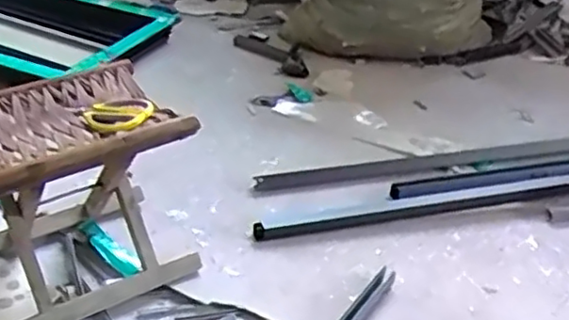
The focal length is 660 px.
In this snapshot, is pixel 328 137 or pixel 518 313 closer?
pixel 518 313

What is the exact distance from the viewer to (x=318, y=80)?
5.467 feet

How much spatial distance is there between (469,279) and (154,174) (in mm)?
580

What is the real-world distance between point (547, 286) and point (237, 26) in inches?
46.33

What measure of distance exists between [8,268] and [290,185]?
0.528 meters

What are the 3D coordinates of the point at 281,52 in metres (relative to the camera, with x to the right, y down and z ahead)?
(-0.010, -0.286, 1.784)

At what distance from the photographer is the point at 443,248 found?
3.811 feet

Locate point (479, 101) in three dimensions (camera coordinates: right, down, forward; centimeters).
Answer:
(47.2, -14.2, 168.0)

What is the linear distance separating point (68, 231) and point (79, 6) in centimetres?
102.5

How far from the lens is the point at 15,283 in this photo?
978 mm

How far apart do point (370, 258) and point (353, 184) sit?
207 millimetres

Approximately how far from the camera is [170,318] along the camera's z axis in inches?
38.08

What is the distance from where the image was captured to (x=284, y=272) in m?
1.076

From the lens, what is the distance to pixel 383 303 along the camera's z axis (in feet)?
3.353

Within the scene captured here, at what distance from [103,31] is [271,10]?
519mm

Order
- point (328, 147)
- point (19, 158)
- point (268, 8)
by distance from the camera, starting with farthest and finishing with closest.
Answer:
point (268, 8), point (328, 147), point (19, 158)

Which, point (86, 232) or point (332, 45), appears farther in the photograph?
point (332, 45)

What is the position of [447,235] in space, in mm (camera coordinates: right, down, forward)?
(285, 133, 1188)

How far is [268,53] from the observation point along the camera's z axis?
5.900 feet

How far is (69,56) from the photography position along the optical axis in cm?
181.3

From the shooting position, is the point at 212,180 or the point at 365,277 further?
the point at 212,180

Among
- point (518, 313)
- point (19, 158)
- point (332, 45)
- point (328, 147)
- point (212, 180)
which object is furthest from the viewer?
point (332, 45)

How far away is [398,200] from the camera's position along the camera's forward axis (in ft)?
4.128
